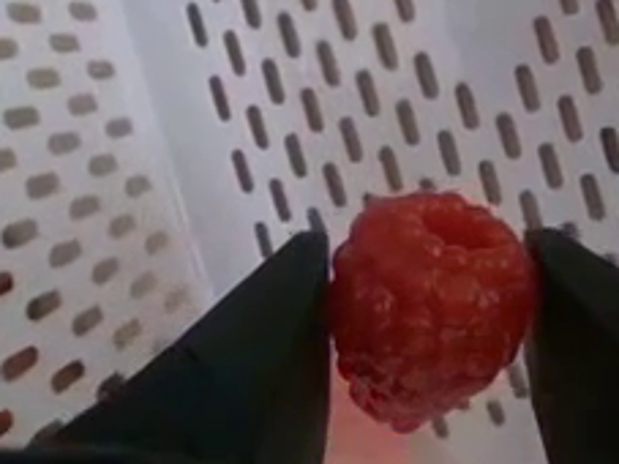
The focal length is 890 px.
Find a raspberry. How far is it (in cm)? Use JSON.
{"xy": [424, 304], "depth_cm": 9.2}
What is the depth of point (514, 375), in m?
0.163
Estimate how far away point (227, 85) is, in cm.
16.6
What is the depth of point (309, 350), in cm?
8.0
